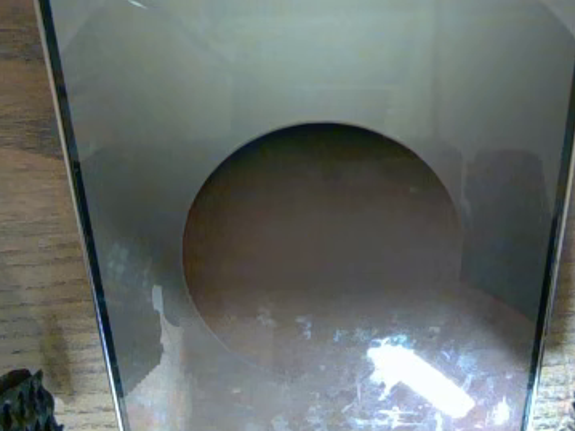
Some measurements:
The distance between the lens and the point at (x=378, y=226) is 8.2 centimeters.
Measured from the camera, the closer of the point at (x=380, y=29) and the point at (x=72, y=319) is the point at (x=380, y=29).
The distance between the lens and the point at (x=144, y=143) is 7.8 centimeters.
The camera is separated from the point at (x=188, y=193) by 8.0 centimeters.
The distance from the camera to the point at (x=53, y=423) is 8.5 centimeters.
The distance from the camera to the point at (x=399, y=345) is 9.0 centimeters.
